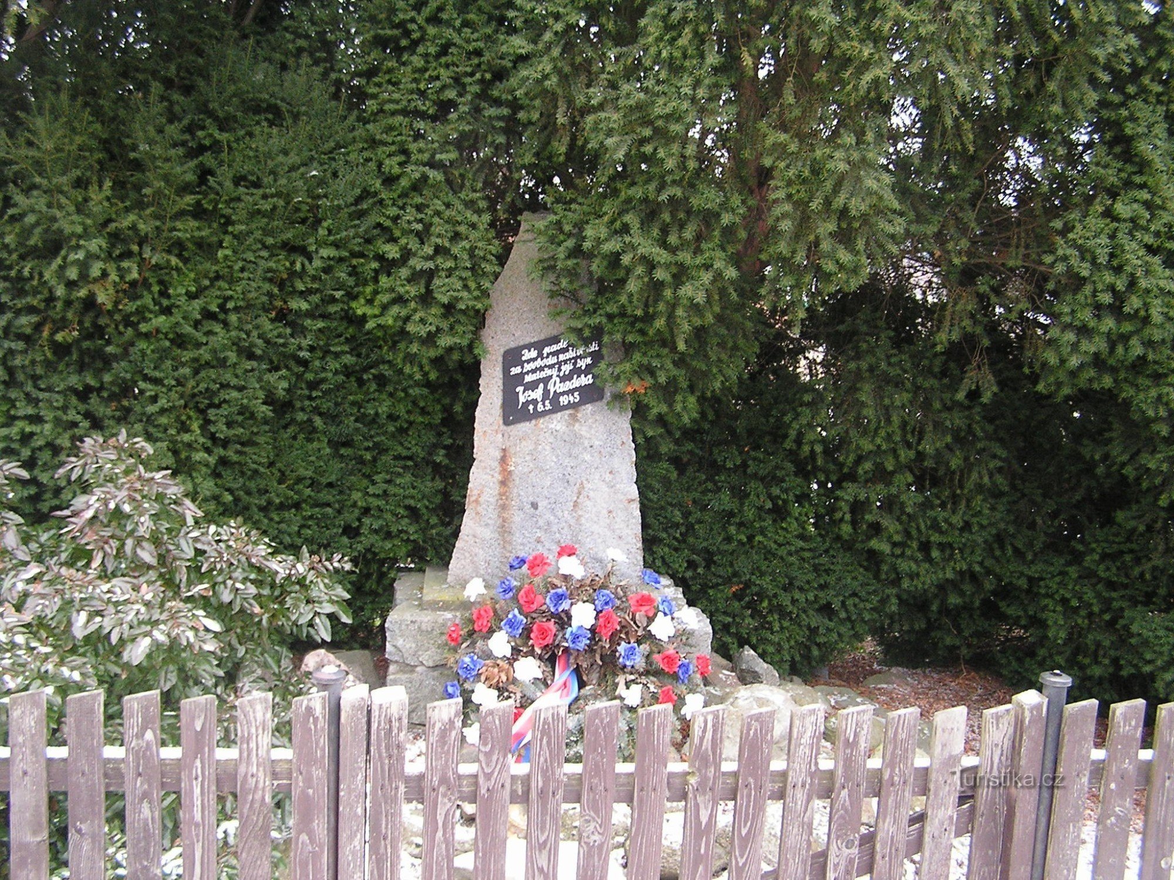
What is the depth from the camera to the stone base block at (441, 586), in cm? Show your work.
Edge pixels: (422, 603), (468, 603)
Real size parallel to the image plane ~ 23.0 cm
Size in pixels = 468 - 422 = 46 px
Focal length ~ 850 px
Distance = focal length * real size / size in pixels = 850 * 23.0 / 46 = 425.0 cm
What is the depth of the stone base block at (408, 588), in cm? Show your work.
Edge pixels: (408, 571), (408, 602)
Real size parallel to the image plane ~ 16.1 cm
Size in pixels = 602 - 571 = 31 px
Distance = focal length * real size / size in pixels = 850 * 16.1 / 31 = 441.5 cm
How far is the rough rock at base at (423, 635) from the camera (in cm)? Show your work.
Edge pixels: (386, 620), (459, 620)
Real size parallel to the image plane ~ 33.8 cm
Size in pixels = 459 - 386 = 73 px
Distance = focal length * real size / size in pixels = 850 * 33.8 / 73 = 393.6 cm
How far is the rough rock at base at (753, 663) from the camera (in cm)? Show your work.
Edge pixels: (737, 652), (777, 685)
Real size parallel to the image plane ~ 28.4 cm
Size in pixels = sqrt((777 - 737)**2 + (685 - 652)**2) = 52 px
Distance = focal length * real size / size in pixels = 850 * 28.4 / 52 = 464.2 cm
